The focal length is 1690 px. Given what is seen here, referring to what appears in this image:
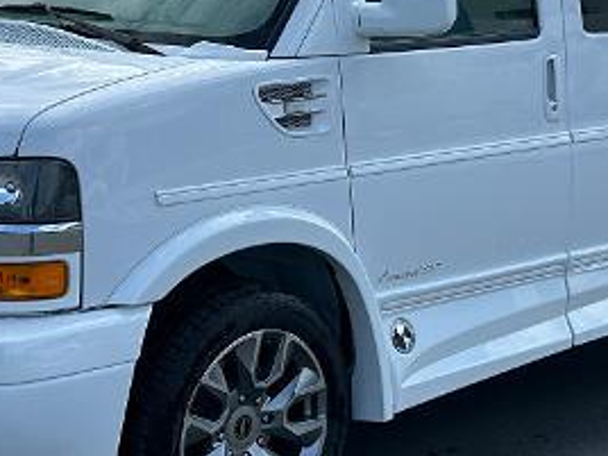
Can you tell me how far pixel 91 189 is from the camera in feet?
13.2

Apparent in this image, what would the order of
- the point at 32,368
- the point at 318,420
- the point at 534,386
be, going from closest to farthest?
the point at 32,368 → the point at 318,420 → the point at 534,386

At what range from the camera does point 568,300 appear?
18.2ft

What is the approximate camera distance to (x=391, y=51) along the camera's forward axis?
15.7ft

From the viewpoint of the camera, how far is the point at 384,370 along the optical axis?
190 inches

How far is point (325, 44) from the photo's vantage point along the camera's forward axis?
15.1ft

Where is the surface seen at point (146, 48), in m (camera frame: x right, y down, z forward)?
(-0.43, -0.48, 4.56)

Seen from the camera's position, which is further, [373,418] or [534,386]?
[534,386]

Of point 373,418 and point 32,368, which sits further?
point 373,418

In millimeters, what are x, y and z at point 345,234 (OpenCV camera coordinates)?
(116, 18, 4682)

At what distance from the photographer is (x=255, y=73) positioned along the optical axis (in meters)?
4.42

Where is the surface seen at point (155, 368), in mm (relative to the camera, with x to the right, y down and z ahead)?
(-372, 351, 4264)

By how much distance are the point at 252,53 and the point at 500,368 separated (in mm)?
1395

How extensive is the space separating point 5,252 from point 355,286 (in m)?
1.14

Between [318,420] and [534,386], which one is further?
[534,386]

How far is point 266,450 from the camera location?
462cm

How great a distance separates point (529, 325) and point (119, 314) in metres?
1.77

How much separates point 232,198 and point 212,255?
17 cm

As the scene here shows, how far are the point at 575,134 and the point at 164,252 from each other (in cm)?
179

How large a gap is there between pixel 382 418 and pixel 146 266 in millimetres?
1041

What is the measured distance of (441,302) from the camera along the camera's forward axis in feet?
16.6

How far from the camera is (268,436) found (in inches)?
182

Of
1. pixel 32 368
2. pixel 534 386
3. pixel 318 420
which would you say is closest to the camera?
pixel 32 368
